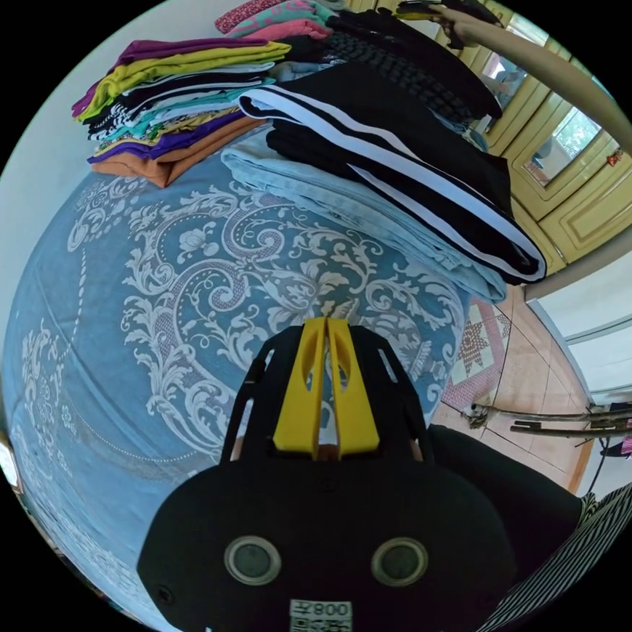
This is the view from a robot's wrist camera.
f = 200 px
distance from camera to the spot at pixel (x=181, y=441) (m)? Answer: 0.229 m
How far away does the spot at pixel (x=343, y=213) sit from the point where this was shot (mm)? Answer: 322 mm
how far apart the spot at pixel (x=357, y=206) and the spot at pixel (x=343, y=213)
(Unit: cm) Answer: 2.8 cm
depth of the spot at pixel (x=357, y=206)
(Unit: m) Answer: 0.302 m
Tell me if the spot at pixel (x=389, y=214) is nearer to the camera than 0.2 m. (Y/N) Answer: N
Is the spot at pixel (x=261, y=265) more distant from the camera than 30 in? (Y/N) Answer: N
